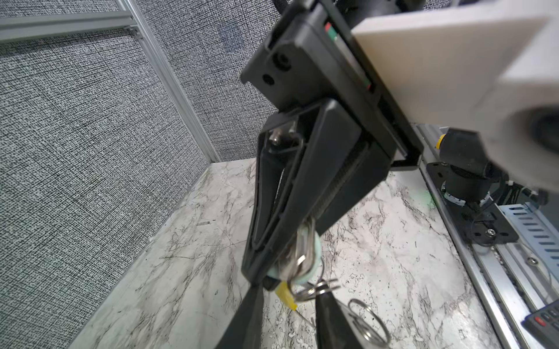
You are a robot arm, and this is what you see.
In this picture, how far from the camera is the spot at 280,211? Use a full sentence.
Judging by eye, the spot at 280,211 is 8.6 centimeters from the camera.

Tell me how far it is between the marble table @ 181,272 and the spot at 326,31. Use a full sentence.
The 3D distance between the marble table @ 181,272 and the spot at 326,31 comes to 51.1 centimeters.

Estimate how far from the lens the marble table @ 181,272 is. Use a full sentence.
The marble table @ 181,272 appears at a camera distance of 43.9 centimeters.

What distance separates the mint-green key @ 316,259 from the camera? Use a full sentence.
Measured from the camera, the mint-green key @ 316,259 is 7.6 centimeters away.

